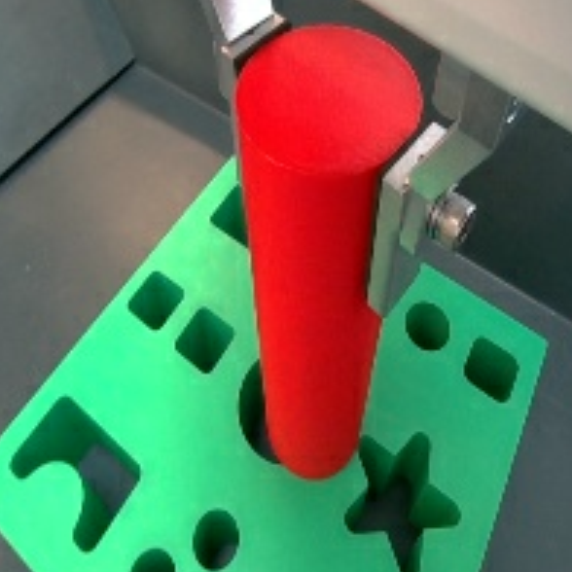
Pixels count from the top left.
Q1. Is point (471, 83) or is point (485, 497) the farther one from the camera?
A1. point (485, 497)

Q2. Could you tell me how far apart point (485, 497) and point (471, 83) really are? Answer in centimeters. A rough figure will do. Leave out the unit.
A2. 18

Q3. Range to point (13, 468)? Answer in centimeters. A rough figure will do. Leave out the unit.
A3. 23

